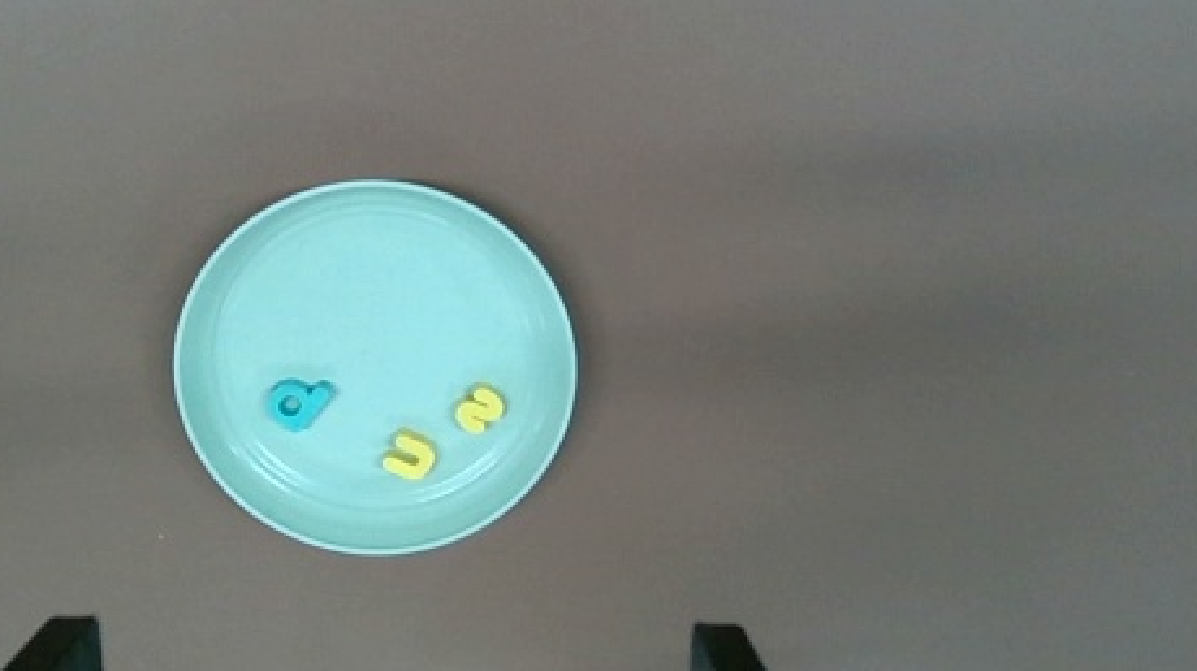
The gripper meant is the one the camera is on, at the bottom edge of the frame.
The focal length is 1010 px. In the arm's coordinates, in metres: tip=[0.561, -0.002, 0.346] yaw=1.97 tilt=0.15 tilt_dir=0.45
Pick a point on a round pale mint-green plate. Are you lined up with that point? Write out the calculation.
Round pale mint-green plate: at (381, 289)
Spot straight below the gripper: (436, 222)
Offset right in the picture ~ -0.028 m
Offset up in the picture ~ -0.036 m
Picture right, in the arm's axes = (cos(yaw), sin(yaw)) = (cos(1.97), sin(1.97)) = (-0.389, 0.921)
Picture up, in the arm's axes = (-sin(yaw), cos(yaw)) = (-0.921, -0.389)
Move = offset right * picture right + offset up * picture up = -0.028 * (-0.389, 0.921) + (-0.036) * (-0.921, -0.389) = (0.044, -0.012) m
New position = tip + move = (0.561, -0.002) + (0.044, -0.012) = (0.605, -0.014) m
Distance to move = sqrt(0.044**2 + (-0.012)**2) = 0.046 m
Lined up (within 0.02 m)? 0.046 >= 0.02, so no
